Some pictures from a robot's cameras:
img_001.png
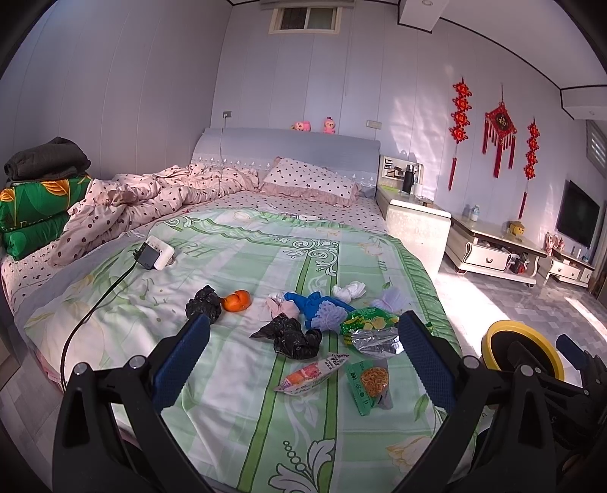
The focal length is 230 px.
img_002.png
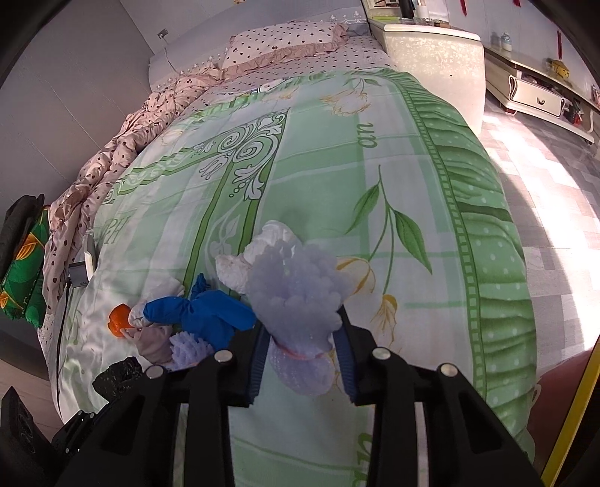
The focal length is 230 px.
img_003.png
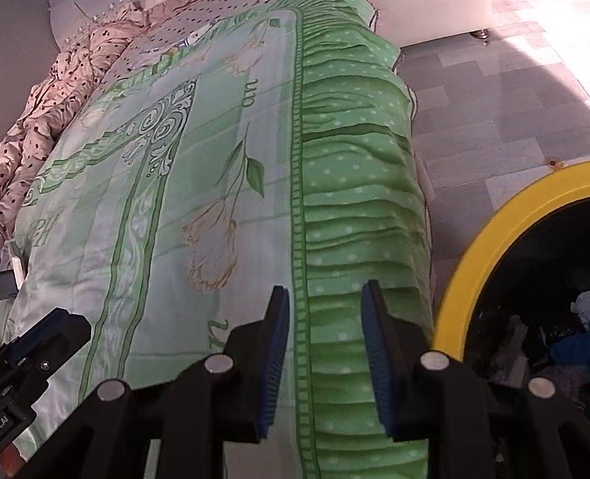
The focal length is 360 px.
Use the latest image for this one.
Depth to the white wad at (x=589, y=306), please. 291 mm.
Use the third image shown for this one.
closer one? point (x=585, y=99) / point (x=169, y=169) Point (x=169, y=169).
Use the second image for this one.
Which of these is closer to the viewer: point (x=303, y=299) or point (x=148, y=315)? Point (x=303, y=299).
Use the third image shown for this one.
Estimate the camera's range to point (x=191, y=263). 373 mm.
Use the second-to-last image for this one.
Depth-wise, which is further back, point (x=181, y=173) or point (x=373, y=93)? Point (x=181, y=173).
